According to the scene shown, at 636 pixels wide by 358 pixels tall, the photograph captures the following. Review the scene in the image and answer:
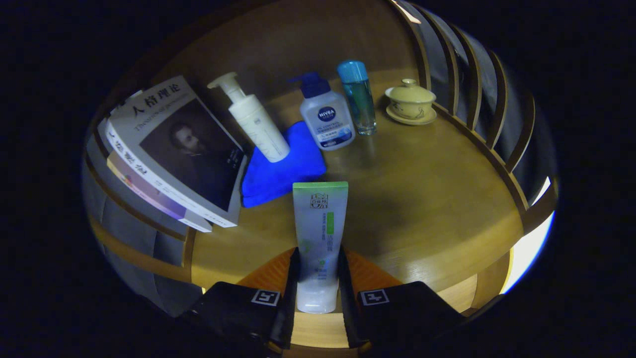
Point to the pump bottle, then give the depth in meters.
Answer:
(326, 119), 0.190 meters

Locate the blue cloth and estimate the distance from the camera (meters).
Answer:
[281, 168], 0.222 meters

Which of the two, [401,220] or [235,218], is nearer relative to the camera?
[401,220]

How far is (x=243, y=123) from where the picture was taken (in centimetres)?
18.6

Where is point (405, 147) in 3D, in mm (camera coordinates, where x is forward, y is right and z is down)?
(204, 118, -61)

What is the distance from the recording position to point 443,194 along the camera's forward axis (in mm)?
146

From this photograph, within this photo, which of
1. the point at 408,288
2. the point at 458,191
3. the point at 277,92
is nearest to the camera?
the point at 408,288

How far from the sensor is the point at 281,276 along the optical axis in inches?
3.52

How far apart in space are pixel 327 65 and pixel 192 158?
0.872 ft

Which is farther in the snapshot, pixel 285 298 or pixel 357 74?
pixel 357 74

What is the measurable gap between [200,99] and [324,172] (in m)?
0.264

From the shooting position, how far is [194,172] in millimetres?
160

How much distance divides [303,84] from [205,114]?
0.172 metres

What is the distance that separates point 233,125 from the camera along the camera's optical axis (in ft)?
0.885

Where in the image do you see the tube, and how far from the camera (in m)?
(318, 238), 0.116 m

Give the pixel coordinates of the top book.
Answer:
(182, 149)

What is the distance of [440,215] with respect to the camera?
13.5 centimetres

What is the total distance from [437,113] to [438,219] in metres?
0.237

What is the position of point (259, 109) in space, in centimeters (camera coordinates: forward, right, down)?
(18.4, -8.4, -11.6)

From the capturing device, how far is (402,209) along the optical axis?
157 millimetres

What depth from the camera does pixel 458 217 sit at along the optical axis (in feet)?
0.408
